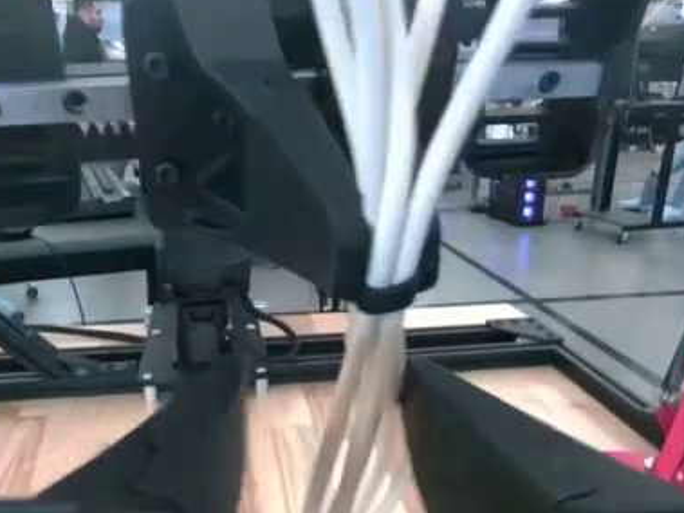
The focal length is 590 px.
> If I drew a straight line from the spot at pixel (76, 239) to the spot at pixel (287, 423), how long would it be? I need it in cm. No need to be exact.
About 51cm
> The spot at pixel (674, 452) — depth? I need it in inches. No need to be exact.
About 14in
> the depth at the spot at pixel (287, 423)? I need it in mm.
About 507mm
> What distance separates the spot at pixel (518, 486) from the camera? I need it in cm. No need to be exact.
About 7cm
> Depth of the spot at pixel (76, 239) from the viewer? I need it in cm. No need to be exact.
About 84cm
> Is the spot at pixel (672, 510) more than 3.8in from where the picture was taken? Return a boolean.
False
